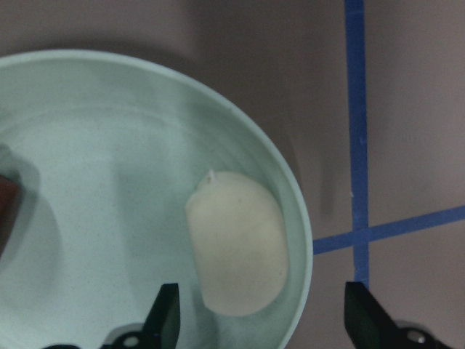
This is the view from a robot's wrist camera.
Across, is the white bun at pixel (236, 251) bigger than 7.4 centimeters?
nope
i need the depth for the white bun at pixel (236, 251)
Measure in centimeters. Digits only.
14.6
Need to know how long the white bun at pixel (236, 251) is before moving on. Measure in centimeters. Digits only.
6.6
